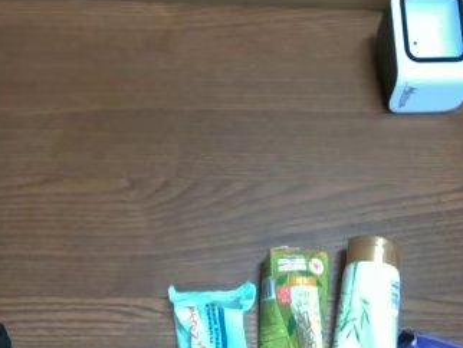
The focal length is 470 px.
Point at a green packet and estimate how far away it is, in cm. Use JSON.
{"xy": [296, 269], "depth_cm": 39.9}
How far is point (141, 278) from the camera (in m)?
0.43
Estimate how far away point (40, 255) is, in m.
0.44
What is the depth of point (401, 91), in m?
0.50
